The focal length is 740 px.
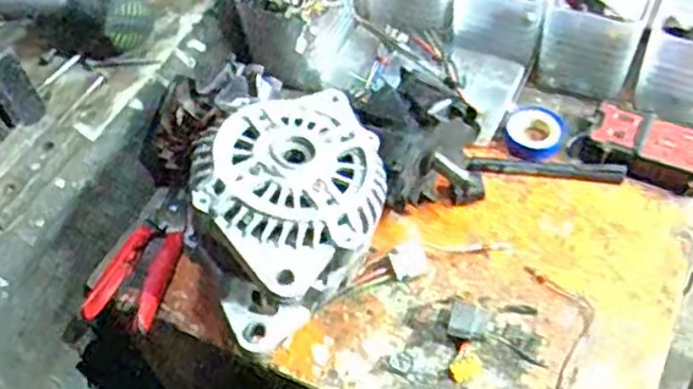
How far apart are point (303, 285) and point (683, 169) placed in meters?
0.356

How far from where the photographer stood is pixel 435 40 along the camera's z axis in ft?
2.381

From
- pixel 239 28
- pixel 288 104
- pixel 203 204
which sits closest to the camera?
pixel 203 204

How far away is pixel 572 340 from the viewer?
0.562 m

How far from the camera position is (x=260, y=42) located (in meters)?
0.711

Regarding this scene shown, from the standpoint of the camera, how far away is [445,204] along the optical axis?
0.650 m

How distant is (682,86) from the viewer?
66.0 centimetres

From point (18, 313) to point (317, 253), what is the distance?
10.12 inches

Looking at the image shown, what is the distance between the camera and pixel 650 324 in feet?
1.874

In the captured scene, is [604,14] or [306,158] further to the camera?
[604,14]

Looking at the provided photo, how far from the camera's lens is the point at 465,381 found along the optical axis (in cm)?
54.8

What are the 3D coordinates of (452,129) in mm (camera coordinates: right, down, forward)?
(85, -53, 595)

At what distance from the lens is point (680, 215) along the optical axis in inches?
24.72

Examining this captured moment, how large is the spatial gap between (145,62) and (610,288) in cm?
44.4

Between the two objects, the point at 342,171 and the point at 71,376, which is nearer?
the point at 342,171

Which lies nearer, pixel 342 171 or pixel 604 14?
pixel 342 171

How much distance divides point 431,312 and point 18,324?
321mm

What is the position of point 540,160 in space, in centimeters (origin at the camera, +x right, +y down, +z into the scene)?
(17.5, -3.0, 66.9)

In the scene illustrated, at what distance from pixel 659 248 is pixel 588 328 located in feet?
0.325

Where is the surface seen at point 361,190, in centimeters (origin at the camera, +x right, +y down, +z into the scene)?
(1.1, -0.3, 51.4)

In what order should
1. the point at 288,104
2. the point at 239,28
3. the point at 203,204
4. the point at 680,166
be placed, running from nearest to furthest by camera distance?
the point at 203,204
the point at 288,104
the point at 680,166
the point at 239,28

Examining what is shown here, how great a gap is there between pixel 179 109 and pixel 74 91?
11.7cm

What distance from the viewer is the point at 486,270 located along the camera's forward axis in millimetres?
605
